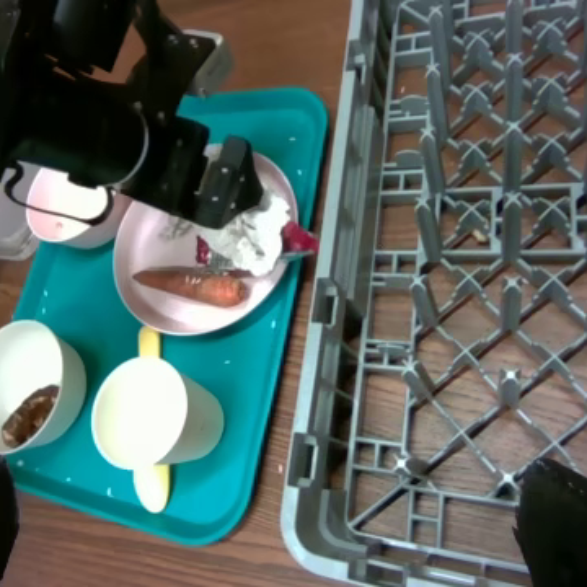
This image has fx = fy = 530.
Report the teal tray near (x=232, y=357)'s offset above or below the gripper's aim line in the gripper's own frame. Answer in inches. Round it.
7 inches down

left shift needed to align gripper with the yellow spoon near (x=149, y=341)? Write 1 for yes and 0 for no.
1

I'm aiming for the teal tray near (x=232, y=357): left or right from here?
left

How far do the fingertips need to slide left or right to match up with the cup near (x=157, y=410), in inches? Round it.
3 inches left

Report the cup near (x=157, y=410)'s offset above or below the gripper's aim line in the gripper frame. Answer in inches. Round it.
6 inches down

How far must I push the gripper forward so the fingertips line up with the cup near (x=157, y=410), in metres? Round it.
0.23 metres

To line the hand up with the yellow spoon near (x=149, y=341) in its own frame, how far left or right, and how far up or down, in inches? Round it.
4 inches left and 7 inches down

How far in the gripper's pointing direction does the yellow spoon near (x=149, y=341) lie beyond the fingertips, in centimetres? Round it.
34 centimetres

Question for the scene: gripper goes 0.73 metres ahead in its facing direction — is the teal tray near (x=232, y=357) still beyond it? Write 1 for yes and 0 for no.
0

